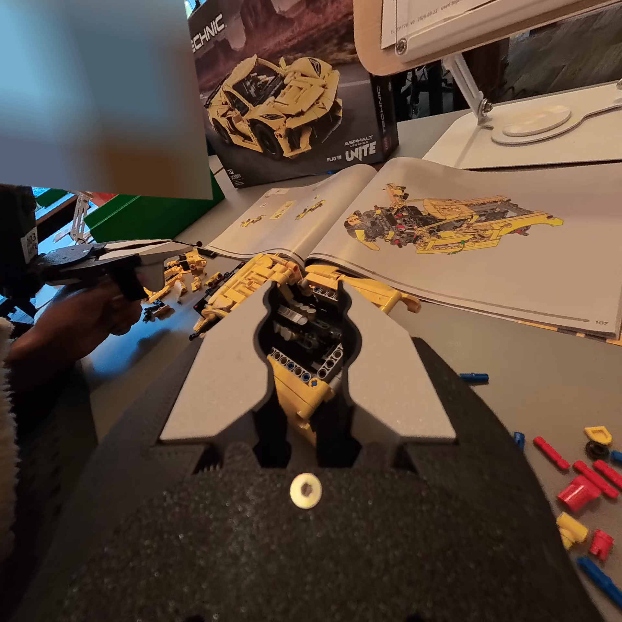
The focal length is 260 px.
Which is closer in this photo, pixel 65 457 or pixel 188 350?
pixel 188 350

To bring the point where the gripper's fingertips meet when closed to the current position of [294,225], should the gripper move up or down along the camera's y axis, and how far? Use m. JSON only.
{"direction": "up", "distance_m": 0.099}

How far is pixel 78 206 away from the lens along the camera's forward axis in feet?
3.173

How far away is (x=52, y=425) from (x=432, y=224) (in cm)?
45.7

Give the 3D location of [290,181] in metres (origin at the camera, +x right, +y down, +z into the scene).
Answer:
(-0.042, -0.264, 0.530)

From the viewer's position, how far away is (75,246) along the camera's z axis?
32.7cm

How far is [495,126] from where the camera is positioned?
1.126 feet

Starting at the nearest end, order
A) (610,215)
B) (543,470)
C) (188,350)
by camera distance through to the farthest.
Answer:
(188,350)
(543,470)
(610,215)

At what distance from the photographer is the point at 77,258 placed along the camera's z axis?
0.291 metres

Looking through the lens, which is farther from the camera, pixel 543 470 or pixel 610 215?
pixel 610 215

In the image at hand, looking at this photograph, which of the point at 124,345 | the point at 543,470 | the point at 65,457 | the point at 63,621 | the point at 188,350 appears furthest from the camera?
the point at 124,345

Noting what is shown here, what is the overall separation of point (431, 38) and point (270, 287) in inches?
11.50

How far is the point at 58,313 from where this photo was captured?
29.5 cm

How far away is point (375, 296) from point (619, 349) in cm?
13.9

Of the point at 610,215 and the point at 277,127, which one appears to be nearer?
the point at 610,215

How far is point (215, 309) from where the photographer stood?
0.727 ft

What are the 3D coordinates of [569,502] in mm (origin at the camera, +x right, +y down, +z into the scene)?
(115, 85, 116)

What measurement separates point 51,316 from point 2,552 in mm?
210

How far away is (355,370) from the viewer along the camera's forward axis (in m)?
0.080

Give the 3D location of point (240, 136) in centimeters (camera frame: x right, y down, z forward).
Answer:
(-13.9, -34.5, 51.6)

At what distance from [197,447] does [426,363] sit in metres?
0.068

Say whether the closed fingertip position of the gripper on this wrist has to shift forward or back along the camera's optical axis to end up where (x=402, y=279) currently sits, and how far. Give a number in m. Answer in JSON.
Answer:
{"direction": "forward", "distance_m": 0.087}

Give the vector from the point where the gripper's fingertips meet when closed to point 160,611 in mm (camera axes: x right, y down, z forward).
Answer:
(-20, 58, -115)

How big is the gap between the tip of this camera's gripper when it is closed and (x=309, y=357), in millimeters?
77

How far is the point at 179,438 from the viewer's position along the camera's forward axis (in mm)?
62

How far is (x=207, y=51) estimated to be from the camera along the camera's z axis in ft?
1.406

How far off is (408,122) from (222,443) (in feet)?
1.974
